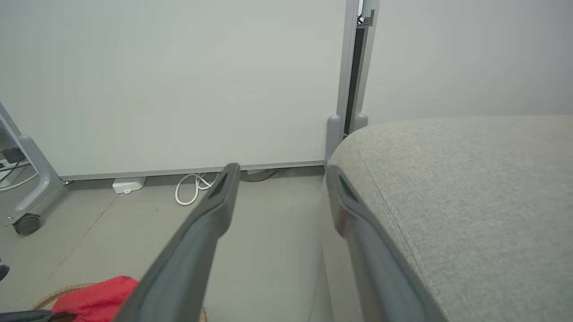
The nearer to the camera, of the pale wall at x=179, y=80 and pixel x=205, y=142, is the pale wall at x=179, y=80.
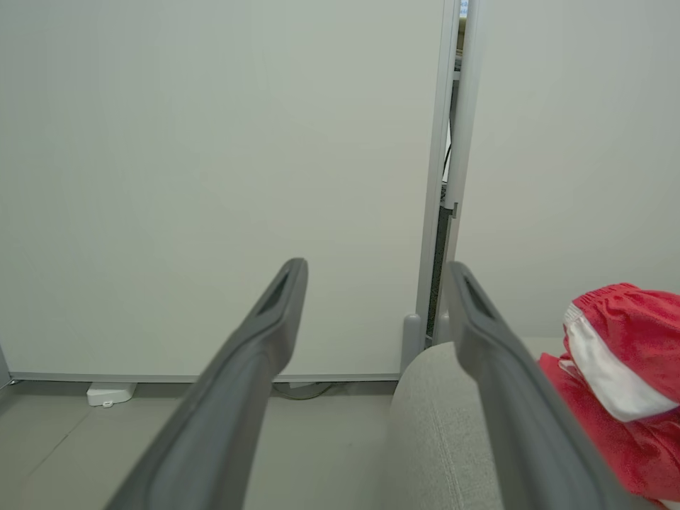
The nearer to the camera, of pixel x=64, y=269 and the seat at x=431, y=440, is the seat at x=431, y=440.
